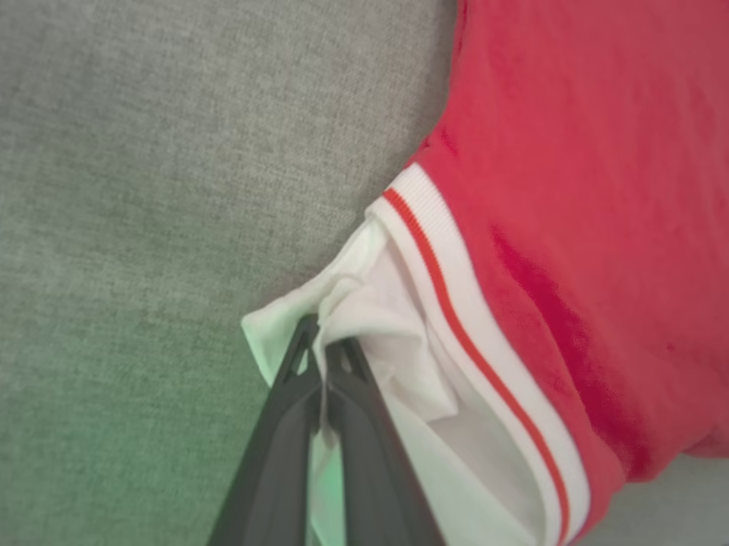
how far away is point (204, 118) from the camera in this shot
Approx. 98 mm.
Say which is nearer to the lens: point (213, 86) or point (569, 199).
Point (213, 86).
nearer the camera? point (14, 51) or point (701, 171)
Point (14, 51).
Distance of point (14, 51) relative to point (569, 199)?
Approx. 182 mm.
